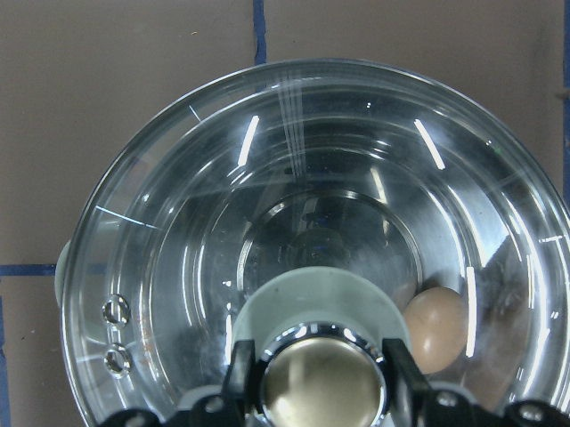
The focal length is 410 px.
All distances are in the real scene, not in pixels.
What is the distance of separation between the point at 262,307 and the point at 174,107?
0.101 metres

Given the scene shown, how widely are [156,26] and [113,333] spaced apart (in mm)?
249

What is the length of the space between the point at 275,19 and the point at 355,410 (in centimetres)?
29.6

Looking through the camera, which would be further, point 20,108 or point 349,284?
point 20,108

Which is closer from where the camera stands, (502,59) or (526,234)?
(526,234)

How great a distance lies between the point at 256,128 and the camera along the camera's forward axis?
0.215 m

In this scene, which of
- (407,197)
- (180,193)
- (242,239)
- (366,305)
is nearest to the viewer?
(366,305)

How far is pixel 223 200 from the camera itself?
0.256 metres

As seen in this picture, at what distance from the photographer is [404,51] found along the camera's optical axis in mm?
324

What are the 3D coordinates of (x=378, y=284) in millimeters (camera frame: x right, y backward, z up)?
(62, -289, -52)

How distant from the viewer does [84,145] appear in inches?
13.57

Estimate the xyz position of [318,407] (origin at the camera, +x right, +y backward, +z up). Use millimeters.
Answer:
(9, -131, -63)

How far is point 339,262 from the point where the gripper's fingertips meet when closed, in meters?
0.140

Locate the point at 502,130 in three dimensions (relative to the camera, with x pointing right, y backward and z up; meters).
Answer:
(0.097, -0.189, 0.037)

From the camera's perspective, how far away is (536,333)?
204 mm

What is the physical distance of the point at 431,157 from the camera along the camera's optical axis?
216 mm

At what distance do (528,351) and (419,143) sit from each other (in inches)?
4.68

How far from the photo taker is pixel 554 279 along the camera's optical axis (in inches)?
7.74

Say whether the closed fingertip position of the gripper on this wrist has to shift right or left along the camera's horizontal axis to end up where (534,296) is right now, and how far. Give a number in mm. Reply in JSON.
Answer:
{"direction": "right", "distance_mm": 111}

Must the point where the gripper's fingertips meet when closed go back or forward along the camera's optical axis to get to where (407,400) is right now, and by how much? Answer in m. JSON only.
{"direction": "back", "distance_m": 0.039}

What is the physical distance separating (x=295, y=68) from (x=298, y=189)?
101 millimetres

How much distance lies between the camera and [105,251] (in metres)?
0.201

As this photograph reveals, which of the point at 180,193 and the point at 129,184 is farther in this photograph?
the point at 180,193

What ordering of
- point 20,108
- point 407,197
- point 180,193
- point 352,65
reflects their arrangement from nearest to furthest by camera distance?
point 352,65, point 180,193, point 407,197, point 20,108

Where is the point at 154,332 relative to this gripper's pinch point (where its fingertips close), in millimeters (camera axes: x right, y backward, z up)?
(-86, -68, -7)

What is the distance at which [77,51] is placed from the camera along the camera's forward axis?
1.118 feet

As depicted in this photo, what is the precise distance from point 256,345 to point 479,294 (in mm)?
156
